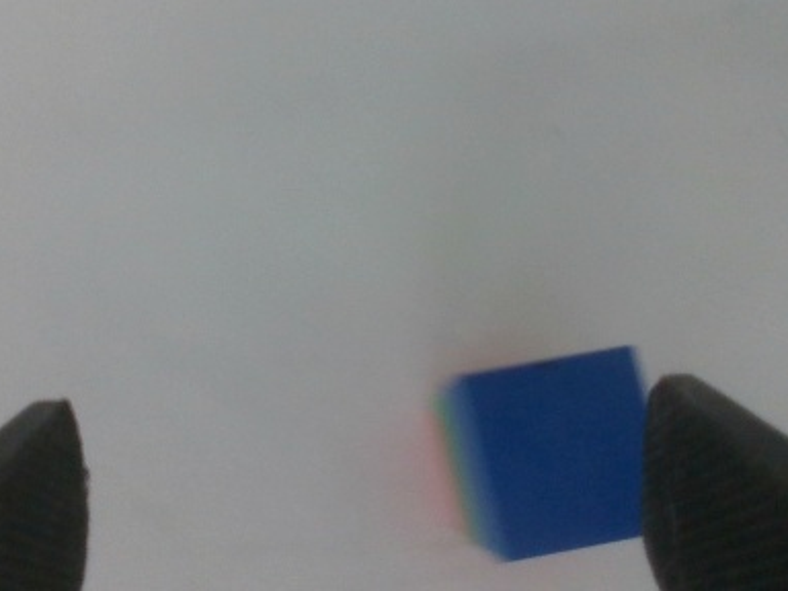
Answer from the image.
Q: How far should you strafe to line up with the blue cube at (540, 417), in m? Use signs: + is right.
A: 0.065
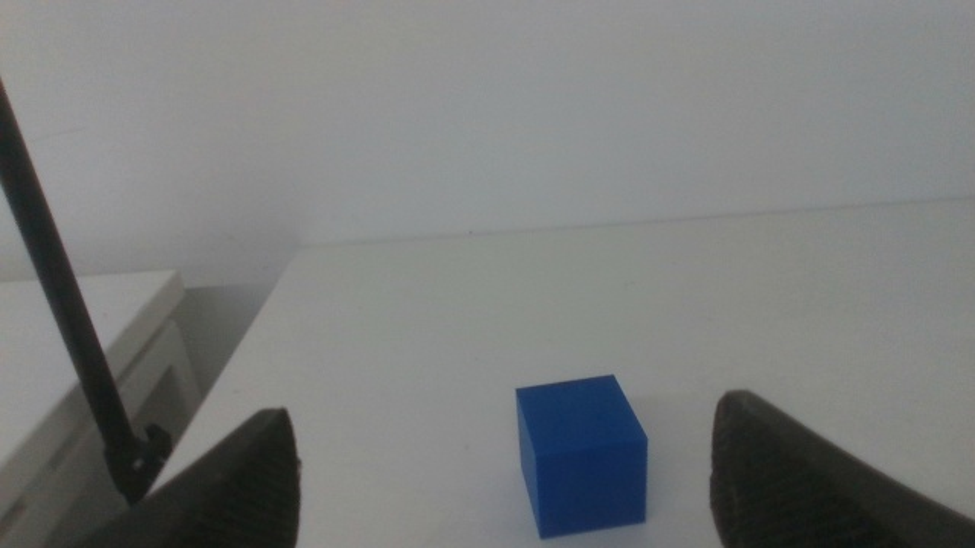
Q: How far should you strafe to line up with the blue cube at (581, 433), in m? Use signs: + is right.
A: 0.036
